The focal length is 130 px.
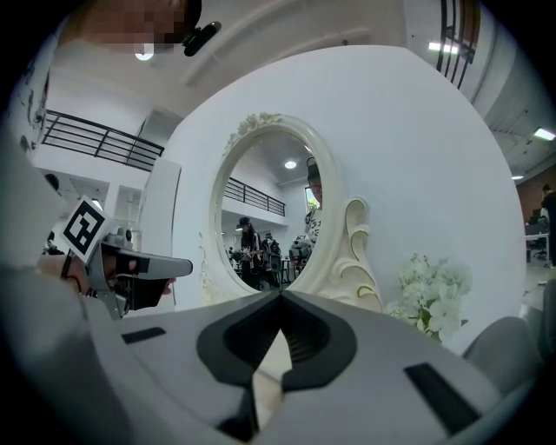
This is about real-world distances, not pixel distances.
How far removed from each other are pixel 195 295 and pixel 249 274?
45.0 centimetres

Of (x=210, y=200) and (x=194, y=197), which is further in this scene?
(x=194, y=197)

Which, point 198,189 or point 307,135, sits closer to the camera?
point 307,135

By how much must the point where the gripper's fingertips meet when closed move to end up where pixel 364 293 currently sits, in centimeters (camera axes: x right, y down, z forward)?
(17.3, 8.3, 10.8)

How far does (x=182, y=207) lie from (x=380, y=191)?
106.3 cm

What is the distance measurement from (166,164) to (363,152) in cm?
144.5

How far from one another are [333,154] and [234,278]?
0.49 metres

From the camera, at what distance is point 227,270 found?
1.495ft

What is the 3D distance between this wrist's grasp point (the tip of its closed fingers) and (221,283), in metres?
0.41

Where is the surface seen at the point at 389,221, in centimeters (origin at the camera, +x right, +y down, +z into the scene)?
(22.8, -0.6, 22.6)

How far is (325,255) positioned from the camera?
0.848ft

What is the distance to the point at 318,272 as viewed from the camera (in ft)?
0.86

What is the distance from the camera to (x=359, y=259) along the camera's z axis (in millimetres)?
231

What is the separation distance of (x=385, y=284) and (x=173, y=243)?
124.0 centimetres

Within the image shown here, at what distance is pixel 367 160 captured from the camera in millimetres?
258

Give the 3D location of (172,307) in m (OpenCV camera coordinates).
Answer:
(-0.888, 0.689, 0.798)

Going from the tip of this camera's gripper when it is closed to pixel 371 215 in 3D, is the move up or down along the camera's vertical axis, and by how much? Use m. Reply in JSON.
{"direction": "up", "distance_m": 0.070}

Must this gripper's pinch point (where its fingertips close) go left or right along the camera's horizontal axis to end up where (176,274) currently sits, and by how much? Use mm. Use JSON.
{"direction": "left", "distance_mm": 141}

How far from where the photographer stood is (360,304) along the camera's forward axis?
214 mm

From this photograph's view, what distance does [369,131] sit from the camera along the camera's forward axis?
25.9cm

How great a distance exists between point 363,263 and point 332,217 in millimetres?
112

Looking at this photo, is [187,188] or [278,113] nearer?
[278,113]

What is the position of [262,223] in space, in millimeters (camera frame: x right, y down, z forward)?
(-53, -1, 412)

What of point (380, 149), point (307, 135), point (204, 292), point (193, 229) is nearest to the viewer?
point (380, 149)

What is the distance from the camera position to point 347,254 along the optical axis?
24.4 cm

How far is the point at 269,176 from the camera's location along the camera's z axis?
0.42m

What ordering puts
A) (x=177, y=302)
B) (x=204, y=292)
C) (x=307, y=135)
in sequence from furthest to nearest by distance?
(x=177, y=302)
(x=204, y=292)
(x=307, y=135)
